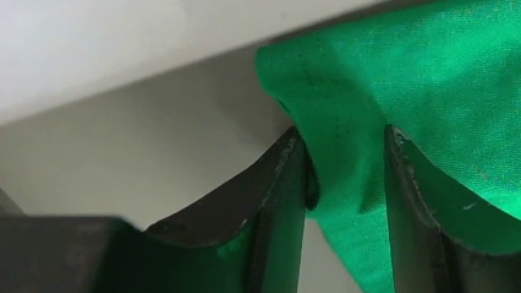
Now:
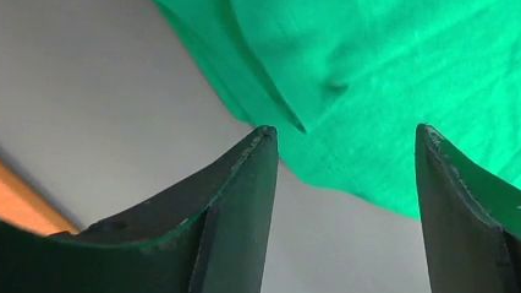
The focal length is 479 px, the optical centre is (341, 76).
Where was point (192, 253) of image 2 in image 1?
on the gripper
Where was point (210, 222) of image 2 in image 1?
on the gripper
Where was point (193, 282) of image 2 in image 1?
on the gripper
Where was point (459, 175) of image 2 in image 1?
on the gripper
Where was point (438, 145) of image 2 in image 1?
on the gripper
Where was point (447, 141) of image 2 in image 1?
on the gripper
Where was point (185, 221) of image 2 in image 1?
on the gripper
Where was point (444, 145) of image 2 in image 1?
on the gripper
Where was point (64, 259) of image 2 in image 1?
on the gripper
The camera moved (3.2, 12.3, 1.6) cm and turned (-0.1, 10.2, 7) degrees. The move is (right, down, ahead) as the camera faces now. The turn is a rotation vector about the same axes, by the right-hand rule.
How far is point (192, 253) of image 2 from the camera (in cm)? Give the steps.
In image 1: it moves with the camera, so can't triangulate
Depth ≈ 7.1 cm
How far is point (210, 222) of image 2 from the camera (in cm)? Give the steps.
In image 1: it moves with the camera, so can't triangulate
Depth ≈ 8.0 cm
